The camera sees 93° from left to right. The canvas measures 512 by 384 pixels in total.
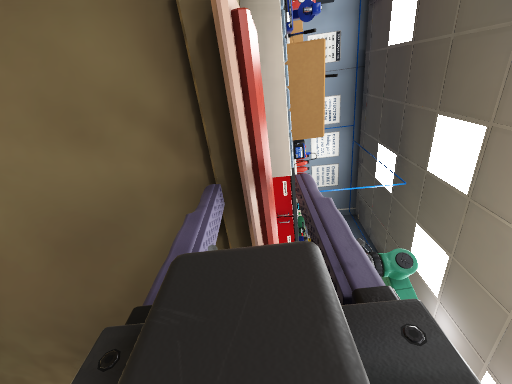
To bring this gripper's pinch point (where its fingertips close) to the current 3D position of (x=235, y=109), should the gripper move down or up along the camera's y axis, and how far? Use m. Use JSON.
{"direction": "up", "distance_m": 0.044}

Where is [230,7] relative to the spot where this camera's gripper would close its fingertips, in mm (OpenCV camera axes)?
(-15, -91, -48)

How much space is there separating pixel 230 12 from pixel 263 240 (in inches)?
5.62

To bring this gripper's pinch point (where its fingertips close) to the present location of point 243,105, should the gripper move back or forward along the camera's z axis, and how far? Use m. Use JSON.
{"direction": "back", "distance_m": 0.030}

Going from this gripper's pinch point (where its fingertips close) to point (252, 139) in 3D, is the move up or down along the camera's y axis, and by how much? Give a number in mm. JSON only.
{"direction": "up", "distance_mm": 31}

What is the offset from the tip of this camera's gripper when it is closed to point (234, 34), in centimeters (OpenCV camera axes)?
(-1.3, -8.0, -4.4)

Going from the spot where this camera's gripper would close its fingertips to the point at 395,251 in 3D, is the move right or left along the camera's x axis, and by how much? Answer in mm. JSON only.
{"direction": "right", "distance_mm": 355}

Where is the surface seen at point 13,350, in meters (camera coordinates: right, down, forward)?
(-0.344, 0.225, 0.342)

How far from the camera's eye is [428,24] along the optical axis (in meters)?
2.41

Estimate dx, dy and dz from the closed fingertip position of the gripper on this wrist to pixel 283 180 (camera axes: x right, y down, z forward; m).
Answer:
(0.267, -0.111, 2.189)

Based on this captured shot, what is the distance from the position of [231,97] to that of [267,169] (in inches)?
2.04

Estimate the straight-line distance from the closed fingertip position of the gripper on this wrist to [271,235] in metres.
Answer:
0.04

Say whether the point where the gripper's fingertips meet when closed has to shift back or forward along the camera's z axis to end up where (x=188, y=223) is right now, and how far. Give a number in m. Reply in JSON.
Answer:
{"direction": "back", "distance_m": 0.045}

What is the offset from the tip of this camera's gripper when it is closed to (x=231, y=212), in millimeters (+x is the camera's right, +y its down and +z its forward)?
(-22, 18, 30)

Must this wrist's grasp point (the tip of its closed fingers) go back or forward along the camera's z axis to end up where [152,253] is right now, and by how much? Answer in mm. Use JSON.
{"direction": "forward", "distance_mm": 80}

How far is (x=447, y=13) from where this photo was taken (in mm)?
2145

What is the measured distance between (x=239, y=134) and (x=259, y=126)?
1.4cm

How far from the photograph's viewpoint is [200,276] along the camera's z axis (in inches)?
1.74

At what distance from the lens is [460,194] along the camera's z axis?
2.18 metres

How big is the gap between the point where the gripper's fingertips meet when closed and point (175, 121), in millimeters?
86
